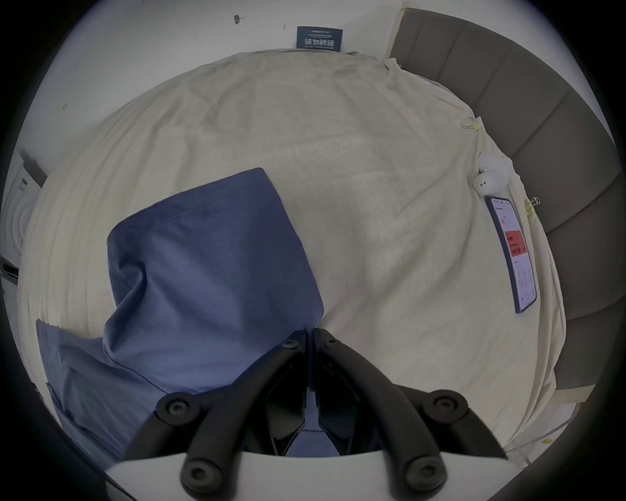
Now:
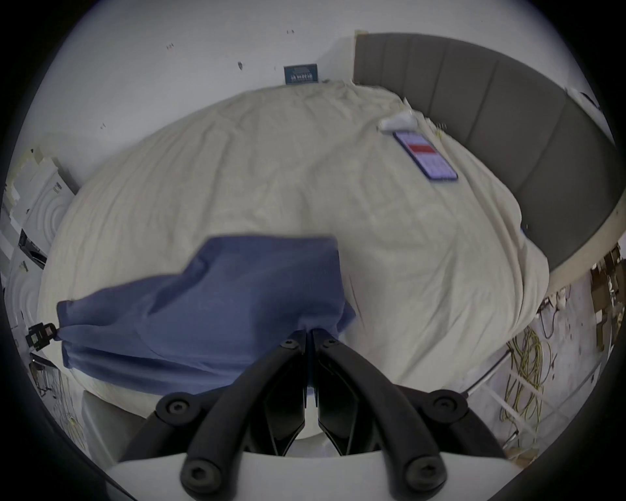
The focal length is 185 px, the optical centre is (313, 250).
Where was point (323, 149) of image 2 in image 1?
[404, 248]
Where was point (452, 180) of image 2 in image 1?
[531, 304]
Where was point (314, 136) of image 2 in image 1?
[378, 189]
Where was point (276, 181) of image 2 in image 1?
hidden
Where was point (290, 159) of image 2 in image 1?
[330, 280]
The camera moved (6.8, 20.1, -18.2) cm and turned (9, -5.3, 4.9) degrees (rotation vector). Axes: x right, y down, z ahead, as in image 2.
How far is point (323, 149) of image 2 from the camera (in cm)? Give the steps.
Match in image 1: (404, 248)
Lens distortion: too large to triangulate
Depth: about 31.3 cm
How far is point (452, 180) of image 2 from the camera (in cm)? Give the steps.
Match in image 1: (531, 304)
Lens distortion: too large to triangulate
Depth: about 27.0 cm
